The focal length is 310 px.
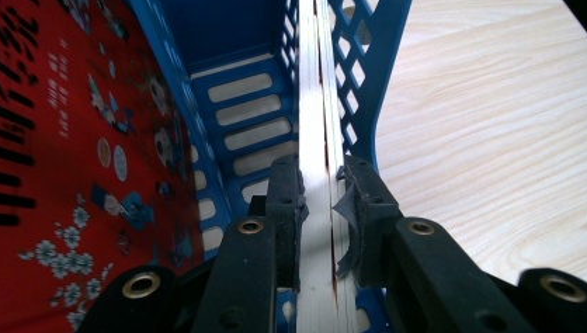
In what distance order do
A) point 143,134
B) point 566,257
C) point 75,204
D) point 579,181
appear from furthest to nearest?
point 579,181
point 566,257
point 143,134
point 75,204

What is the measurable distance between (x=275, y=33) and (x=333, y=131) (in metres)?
0.173

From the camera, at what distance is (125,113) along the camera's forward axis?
0.157m

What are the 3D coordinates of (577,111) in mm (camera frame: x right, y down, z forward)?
(285, -55, 304)

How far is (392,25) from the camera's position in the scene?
113mm

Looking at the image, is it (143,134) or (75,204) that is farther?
(143,134)

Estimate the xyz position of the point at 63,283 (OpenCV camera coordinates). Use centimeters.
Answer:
(-7.3, 3.7, 9.6)

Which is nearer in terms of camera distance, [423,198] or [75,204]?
[75,204]

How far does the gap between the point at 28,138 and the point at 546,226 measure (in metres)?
0.354

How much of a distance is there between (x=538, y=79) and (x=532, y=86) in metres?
0.012

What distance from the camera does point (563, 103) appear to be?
0.305 m

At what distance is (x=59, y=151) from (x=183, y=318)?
0.269 ft

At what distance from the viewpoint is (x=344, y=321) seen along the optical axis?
82 mm

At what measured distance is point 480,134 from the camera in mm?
287

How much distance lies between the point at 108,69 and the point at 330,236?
13.7 cm

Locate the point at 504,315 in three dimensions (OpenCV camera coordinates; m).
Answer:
(0.034, 0.024, 0.048)

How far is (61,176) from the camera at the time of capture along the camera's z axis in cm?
10.4

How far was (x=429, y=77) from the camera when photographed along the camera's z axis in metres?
0.301

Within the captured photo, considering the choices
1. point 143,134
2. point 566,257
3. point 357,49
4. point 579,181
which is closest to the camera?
point 357,49

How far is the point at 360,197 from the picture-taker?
0.085 metres

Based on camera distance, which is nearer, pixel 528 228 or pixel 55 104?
pixel 55 104

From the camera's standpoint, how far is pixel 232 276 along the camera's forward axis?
0.058m
